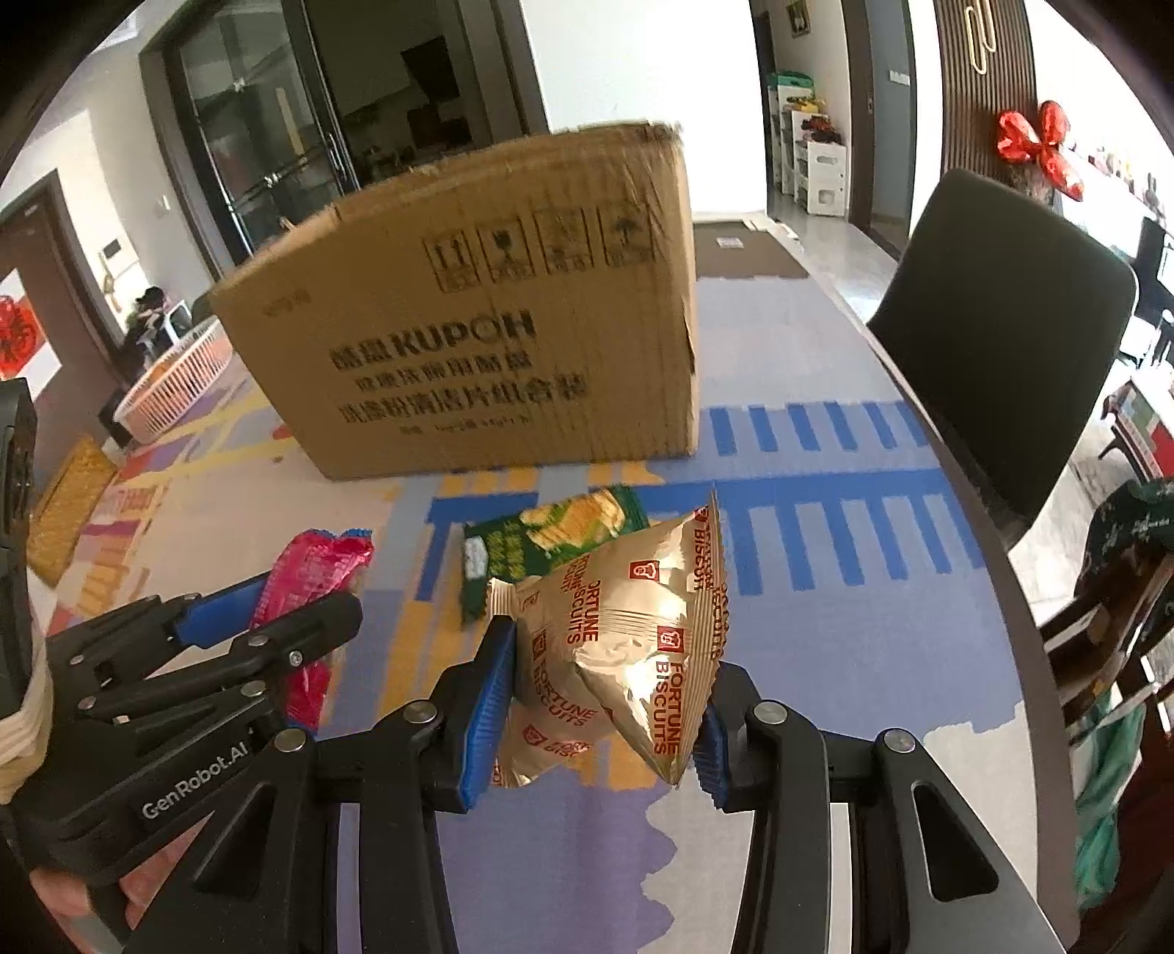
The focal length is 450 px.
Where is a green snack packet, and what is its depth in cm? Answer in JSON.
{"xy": [523, 544], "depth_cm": 19.2}
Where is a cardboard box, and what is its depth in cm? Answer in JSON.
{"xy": [495, 306], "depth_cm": 15.6}
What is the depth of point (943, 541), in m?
0.165
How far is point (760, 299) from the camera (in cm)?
31.8
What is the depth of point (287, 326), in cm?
16.1
